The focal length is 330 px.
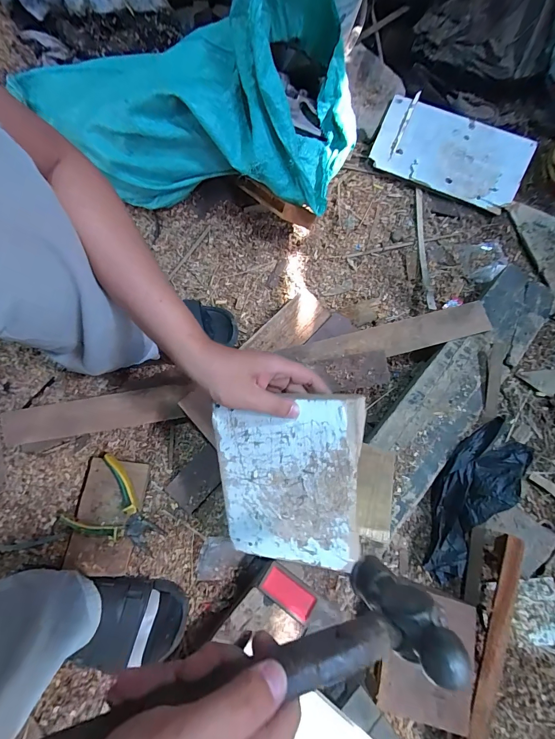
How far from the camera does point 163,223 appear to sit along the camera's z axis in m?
0.75

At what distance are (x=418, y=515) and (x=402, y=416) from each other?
0.564ft

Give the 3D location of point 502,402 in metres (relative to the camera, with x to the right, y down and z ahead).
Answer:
(0.424, 0.062, 0.620)

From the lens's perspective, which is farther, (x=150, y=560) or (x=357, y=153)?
(x=357, y=153)

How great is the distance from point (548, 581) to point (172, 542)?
0.60 meters

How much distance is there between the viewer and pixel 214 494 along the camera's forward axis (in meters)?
0.56

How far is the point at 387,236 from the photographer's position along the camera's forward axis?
2.474 ft

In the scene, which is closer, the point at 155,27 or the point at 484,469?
the point at 484,469

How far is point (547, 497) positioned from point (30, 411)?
0.90 metres

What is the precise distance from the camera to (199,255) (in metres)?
0.73

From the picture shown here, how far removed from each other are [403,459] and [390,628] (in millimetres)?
336

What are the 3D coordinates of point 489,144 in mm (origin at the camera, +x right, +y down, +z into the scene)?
(477, -507, 742)

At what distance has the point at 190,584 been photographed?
51.9 cm

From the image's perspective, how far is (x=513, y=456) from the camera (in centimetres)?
51.8

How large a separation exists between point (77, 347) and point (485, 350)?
2.153ft

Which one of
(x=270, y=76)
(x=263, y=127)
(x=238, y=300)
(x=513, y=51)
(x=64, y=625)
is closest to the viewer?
(x=64, y=625)

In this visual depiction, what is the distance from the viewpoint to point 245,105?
0.56 metres

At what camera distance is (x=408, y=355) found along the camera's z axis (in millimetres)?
646

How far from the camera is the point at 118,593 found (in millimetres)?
484

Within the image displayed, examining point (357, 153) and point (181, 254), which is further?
point (357, 153)

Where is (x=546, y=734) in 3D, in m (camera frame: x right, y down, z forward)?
(0.391, 0.530, 0.478)

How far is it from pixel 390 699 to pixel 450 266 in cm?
76.8

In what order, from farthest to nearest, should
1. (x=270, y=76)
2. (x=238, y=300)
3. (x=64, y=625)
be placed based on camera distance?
(x=238, y=300)
(x=270, y=76)
(x=64, y=625)
